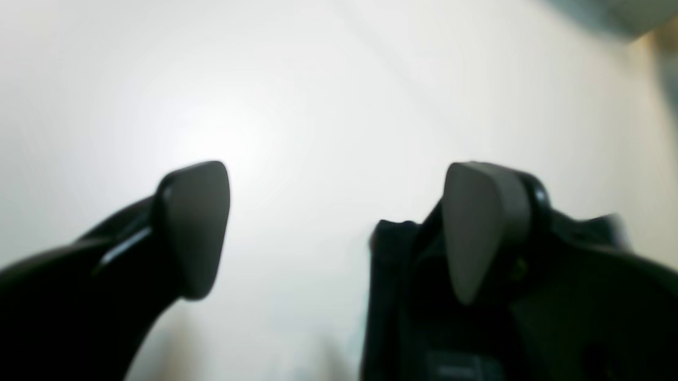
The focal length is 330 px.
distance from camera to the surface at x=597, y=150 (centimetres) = 40.0
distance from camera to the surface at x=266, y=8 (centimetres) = 26.9
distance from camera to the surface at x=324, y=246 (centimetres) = 21.3
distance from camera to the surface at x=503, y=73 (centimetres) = 37.3
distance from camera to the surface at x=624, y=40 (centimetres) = 57.3
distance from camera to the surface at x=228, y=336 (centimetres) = 17.3
